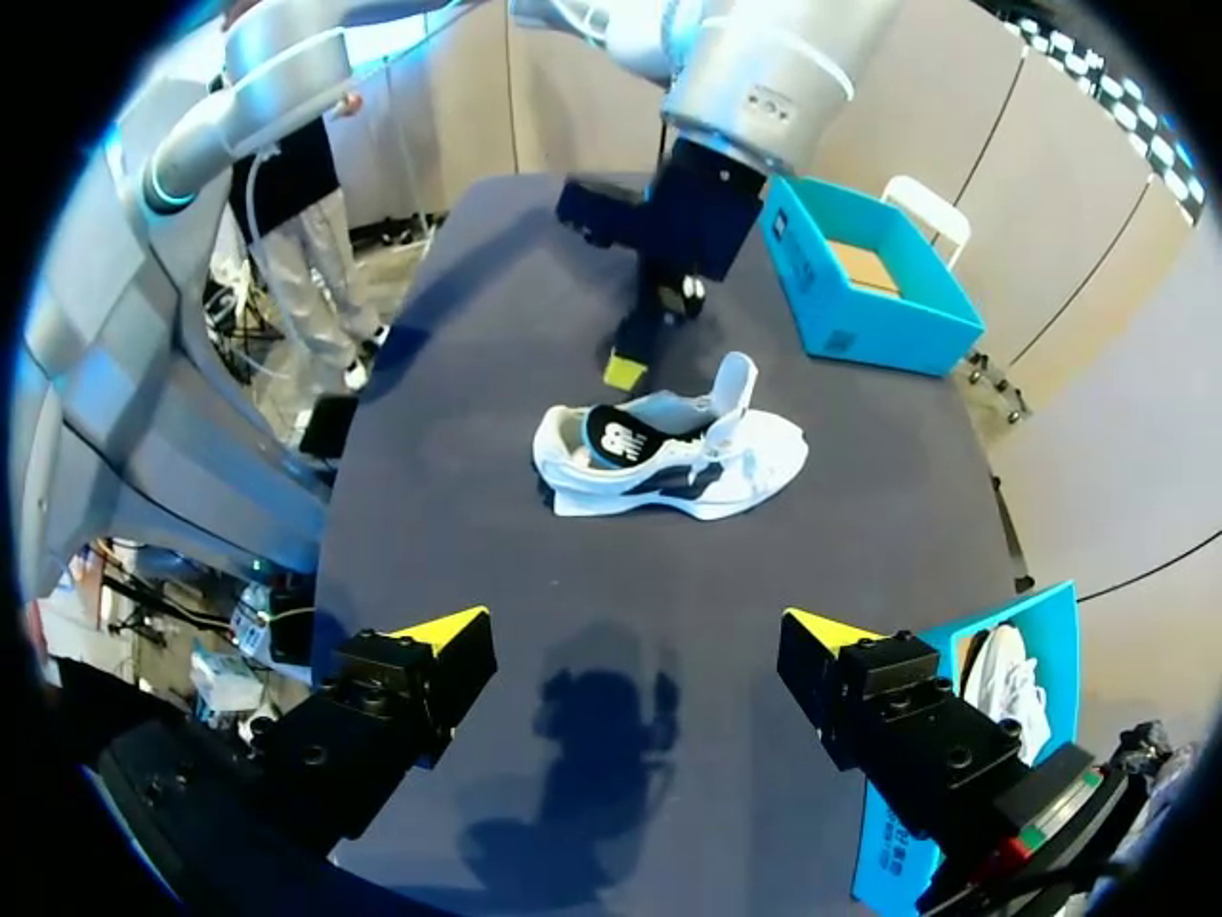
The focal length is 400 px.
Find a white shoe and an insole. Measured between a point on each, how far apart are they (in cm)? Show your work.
White shoe: at (707, 457), depth ≈ 36.0 cm
Insole: at (621, 440), depth ≈ 36.2 cm
Difference in the image plane ≈ 7.9 cm
Depth difference = 36.2 - 36.0 = 0.2 cm
Distance = √(difference in the image plane² + depth difference²) = √(7.9² + 0.2²) = 7.9 cm
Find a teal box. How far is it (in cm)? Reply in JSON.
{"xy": [923, 329], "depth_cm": 46.0}
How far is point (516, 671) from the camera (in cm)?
34.9
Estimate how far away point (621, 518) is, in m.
0.423
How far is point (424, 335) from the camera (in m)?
0.517
